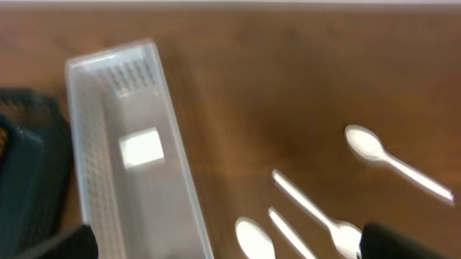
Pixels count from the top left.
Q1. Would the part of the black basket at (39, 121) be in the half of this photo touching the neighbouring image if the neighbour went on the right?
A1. no

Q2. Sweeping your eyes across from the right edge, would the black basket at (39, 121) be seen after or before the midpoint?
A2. after

